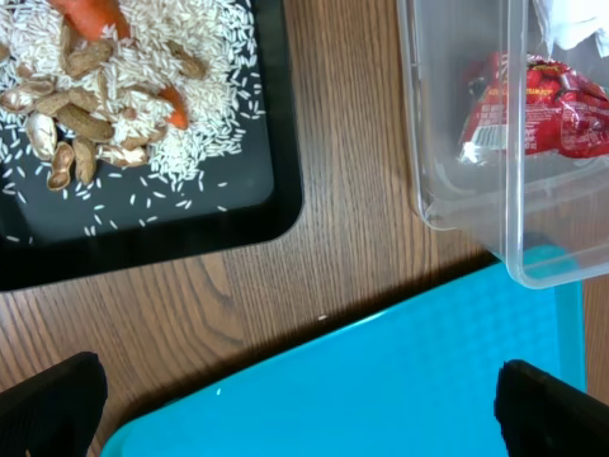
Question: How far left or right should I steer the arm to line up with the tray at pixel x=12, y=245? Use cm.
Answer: 17.4 left

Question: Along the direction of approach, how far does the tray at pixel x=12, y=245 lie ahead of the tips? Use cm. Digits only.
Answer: 14.4

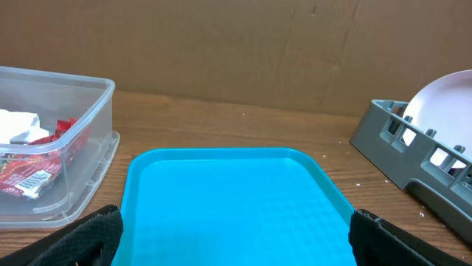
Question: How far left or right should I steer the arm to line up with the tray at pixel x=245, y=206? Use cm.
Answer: 1.1 right

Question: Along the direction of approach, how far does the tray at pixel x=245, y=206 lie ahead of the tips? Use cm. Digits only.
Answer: 17.6

